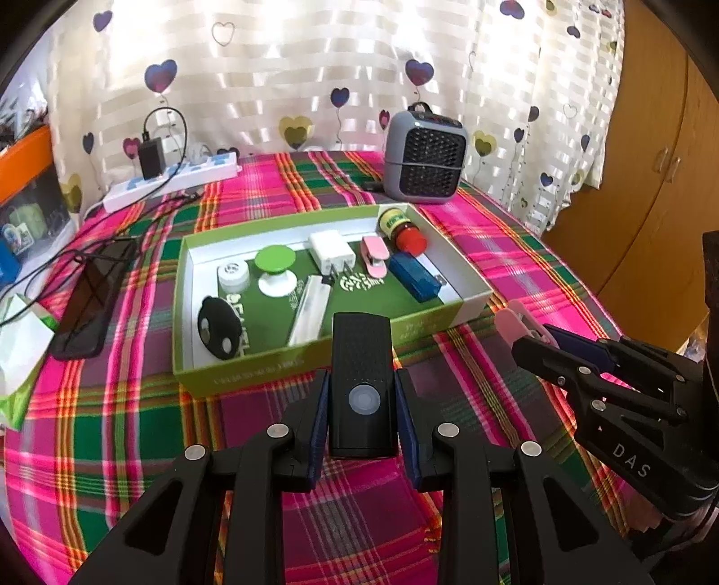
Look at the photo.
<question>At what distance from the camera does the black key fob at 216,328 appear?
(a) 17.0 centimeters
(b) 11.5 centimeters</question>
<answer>(a) 17.0 centimeters</answer>
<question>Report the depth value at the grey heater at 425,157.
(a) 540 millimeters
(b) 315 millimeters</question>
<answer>(b) 315 millimeters</answer>
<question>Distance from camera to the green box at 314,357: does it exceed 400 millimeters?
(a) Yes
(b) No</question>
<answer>(b) No</answer>
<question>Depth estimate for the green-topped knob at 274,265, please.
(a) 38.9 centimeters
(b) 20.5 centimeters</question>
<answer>(b) 20.5 centimeters</answer>
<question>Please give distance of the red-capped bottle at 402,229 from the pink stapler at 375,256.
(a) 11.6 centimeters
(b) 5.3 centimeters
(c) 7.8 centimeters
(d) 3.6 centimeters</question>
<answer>(b) 5.3 centimeters</answer>
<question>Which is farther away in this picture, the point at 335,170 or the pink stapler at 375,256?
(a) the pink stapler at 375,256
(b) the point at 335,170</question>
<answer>(b) the point at 335,170</answer>
